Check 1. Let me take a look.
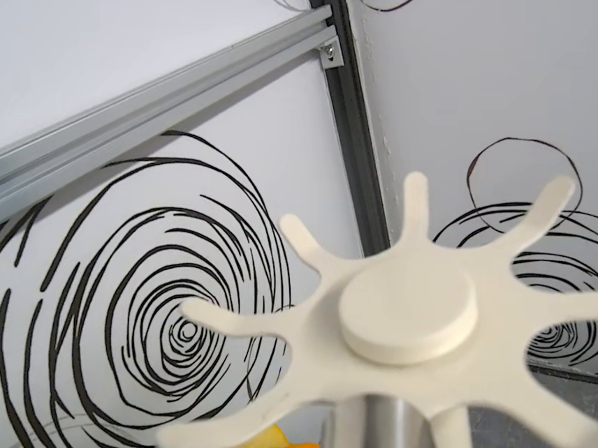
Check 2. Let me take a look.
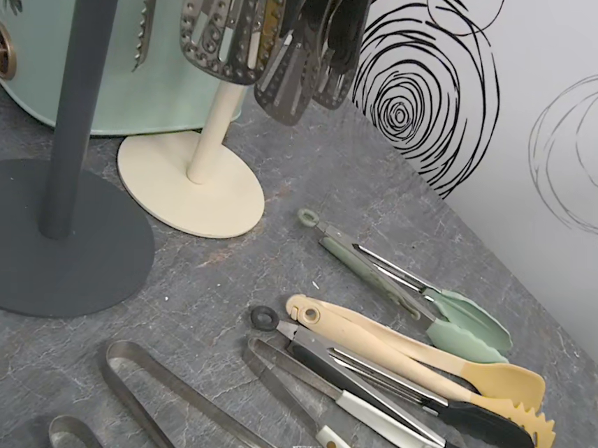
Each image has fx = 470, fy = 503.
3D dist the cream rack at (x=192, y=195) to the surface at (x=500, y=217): 484 mm
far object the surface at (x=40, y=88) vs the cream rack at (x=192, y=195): the cream rack at (x=192, y=195)
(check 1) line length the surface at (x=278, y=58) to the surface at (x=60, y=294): 273 mm
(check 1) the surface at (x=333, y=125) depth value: 589 mm
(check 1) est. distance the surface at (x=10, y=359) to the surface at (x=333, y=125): 413 mm
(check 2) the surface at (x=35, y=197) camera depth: 359 mm
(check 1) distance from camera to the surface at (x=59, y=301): 332 mm
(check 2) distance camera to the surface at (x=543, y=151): 651 mm
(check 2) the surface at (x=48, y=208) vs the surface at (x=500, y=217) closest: the surface at (x=48, y=208)
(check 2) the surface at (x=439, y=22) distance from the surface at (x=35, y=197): 605 mm
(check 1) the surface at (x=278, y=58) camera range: 459 mm
